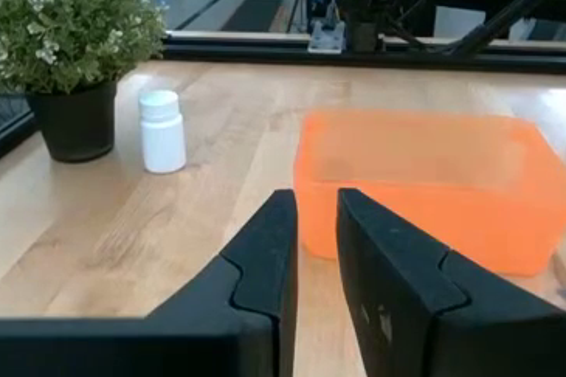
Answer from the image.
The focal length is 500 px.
sideways offset the white bottle cap located at <160, 101> vs gripper
In centimeters, please. Count right as positive. -10.5
Please estimate how far the white bottle cap located at <160, 101> lies ahead of the gripper tips along its pointing axis. In centimeters, please. 32.4
